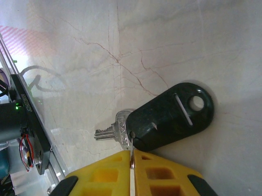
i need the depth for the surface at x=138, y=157 0.079 m
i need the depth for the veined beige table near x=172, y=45 0.071 m
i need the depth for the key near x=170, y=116 0.071 m
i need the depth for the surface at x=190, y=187 0.056 m
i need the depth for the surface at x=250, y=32 0.051 m
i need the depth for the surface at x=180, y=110 0.068 m
